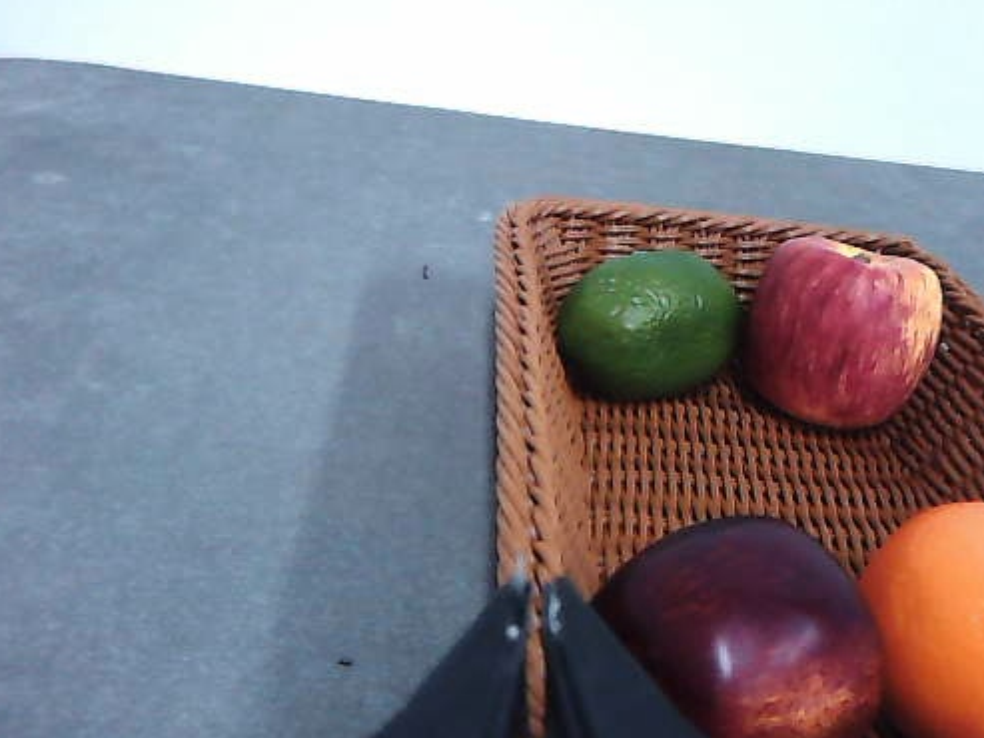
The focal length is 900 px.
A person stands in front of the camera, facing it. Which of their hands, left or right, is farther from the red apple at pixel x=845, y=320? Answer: right
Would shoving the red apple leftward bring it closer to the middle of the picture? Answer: yes
